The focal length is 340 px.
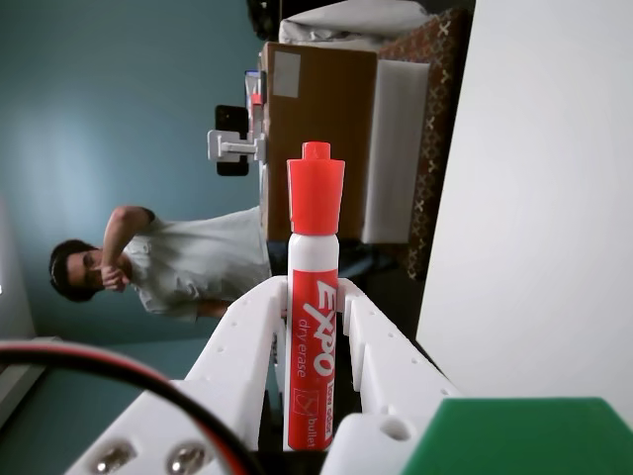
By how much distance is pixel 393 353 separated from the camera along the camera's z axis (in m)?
0.093

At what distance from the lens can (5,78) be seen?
2.163 metres

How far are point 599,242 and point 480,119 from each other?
185 mm

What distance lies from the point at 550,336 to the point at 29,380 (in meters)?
3.317

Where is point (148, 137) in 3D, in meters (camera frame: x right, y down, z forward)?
(-1.159, -0.735, 2.409)

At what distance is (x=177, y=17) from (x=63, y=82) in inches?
33.72

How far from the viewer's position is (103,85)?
89.33 inches

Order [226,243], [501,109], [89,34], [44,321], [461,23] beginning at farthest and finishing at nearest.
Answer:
[44,321], [89,34], [226,243], [461,23], [501,109]

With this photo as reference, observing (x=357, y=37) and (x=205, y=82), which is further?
(x=205, y=82)

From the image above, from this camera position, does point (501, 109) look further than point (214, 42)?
No

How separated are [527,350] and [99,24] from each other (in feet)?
9.316

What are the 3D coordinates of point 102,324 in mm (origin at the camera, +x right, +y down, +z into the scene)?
(-1745, 672, 2832)

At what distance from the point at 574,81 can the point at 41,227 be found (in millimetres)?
3106

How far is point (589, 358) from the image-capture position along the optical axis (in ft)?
0.919

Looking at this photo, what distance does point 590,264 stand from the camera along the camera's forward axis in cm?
27.5

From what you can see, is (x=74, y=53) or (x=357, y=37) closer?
(x=357, y=37)

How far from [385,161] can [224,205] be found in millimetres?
2085

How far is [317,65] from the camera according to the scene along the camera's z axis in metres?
0.706

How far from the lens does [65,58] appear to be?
2189 mm

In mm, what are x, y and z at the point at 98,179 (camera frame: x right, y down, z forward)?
(-1531, -443, 2438)

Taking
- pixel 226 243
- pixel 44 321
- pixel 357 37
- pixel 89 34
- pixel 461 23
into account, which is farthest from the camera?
pixel 44 321

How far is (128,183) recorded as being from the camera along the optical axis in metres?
2.481

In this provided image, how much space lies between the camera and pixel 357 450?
61 mm
